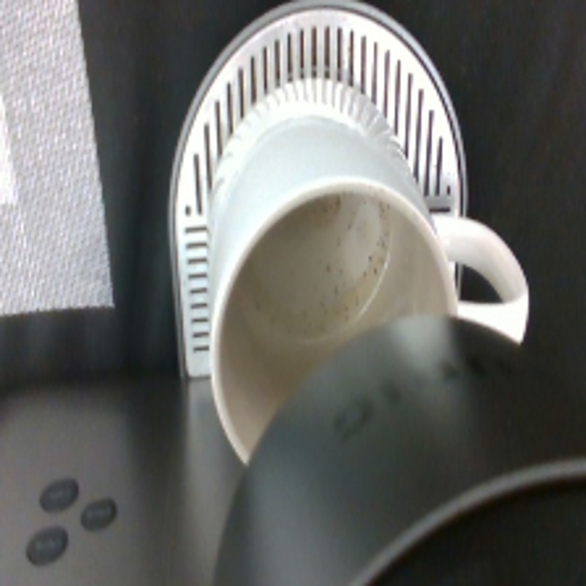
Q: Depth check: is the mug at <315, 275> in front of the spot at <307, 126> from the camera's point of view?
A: No.
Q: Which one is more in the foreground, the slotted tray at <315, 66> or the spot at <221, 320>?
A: The spot at <221, 320>.
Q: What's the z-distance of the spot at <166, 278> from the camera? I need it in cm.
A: 34.5 centimetres.
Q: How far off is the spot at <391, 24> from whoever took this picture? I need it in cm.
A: 29.8 centimetres.
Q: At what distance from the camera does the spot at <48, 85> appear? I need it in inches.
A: 12.3 inches.
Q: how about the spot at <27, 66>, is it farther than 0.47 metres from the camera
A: No.
